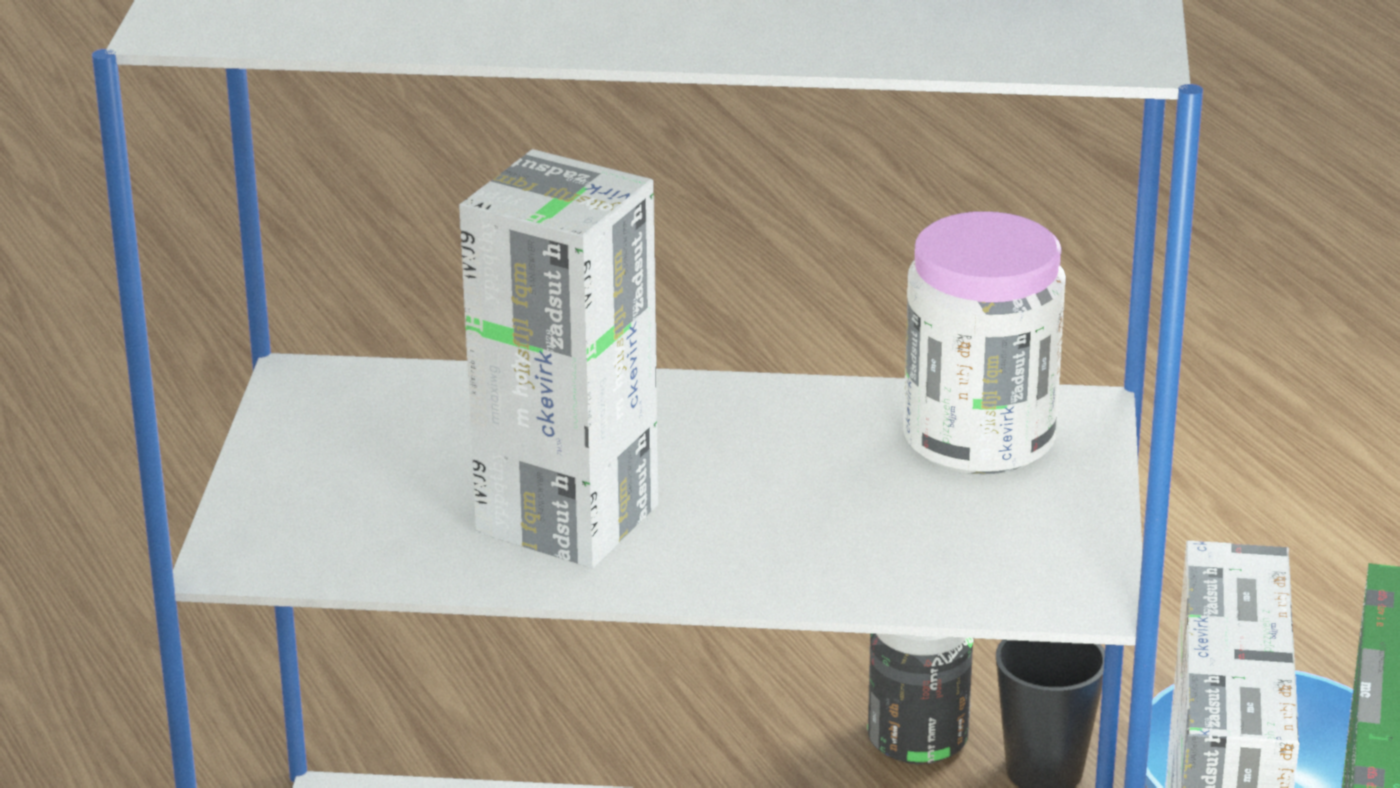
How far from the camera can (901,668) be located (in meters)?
2.017

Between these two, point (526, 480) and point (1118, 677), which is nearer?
point (526, 480)

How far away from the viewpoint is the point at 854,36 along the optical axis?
1.532 meters

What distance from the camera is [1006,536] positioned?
1.719 metres

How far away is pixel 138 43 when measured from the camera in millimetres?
1530

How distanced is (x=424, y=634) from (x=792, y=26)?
763 millimetres

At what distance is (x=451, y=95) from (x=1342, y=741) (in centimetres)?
117.2

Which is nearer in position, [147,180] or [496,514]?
[496,514]

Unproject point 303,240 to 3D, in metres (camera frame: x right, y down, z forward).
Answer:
(-0.328, -0.127, 2.667)

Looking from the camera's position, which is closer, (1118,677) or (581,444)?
(581,444)

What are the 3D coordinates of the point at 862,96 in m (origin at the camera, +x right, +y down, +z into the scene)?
(0.146, -0.267, 2.894)

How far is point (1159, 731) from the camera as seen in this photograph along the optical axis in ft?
6.677

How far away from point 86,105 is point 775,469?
129.3 centimetres

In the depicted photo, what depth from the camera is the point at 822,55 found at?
4.967 ft

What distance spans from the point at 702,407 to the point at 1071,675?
35.7 centimetres

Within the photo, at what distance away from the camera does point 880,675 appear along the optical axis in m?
2.033

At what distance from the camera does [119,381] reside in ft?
8.118

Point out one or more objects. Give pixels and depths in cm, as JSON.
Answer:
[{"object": "cup", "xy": [1048, 709], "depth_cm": 198.8}, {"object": "box", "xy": [561, 355], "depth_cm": 163.6}]
